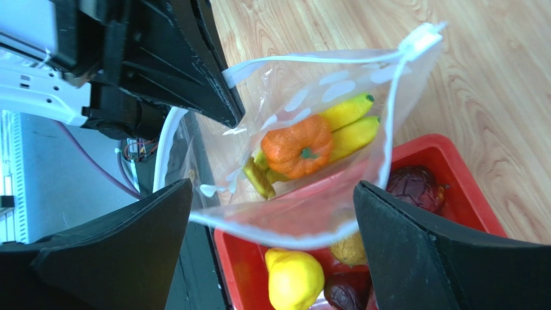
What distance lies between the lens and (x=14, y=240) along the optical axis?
2.084 ft

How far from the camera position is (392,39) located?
15.12 inches

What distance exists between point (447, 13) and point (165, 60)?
0.378 metres

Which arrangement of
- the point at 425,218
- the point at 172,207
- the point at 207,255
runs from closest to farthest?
the point at 425,218
the point at 172,207
the point at 207,255

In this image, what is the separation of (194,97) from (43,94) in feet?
0.932

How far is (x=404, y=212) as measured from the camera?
0.096 meters

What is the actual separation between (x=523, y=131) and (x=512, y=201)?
0.080 metres

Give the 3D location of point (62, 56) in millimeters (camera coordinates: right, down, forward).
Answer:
(-106, -50, 139)

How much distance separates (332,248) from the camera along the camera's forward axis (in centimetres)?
33.2

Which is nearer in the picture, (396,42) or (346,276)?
(346,276)

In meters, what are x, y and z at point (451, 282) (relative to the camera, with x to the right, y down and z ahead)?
(0.044, 0.031, 0.067)

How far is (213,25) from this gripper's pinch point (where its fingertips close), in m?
0.100

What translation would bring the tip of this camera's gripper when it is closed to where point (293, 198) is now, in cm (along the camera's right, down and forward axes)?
(2.6, 3.4, 17.3)

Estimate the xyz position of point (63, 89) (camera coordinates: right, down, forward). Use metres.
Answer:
(-0.270, -0.083, 0.356)

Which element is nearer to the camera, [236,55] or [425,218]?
[425,218]

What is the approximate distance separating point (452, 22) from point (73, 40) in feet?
1.369

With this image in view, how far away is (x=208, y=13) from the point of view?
0.159 m

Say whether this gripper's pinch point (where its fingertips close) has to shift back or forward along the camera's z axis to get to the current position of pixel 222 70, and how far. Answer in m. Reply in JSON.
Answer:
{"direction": "forward", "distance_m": 0.023}

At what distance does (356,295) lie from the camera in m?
0.311

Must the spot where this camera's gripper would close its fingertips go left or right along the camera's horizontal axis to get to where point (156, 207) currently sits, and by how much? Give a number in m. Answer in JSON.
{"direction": "left", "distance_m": 0.044}

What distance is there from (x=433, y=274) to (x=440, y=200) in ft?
0.817

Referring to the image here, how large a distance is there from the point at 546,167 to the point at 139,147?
0.600 m

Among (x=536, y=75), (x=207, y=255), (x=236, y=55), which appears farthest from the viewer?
(x=236, y=55)

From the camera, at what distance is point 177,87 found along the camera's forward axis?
179 mm

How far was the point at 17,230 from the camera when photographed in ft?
2.117

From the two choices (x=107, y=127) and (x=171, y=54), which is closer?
(x=171, y=54)

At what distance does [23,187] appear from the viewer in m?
0.665
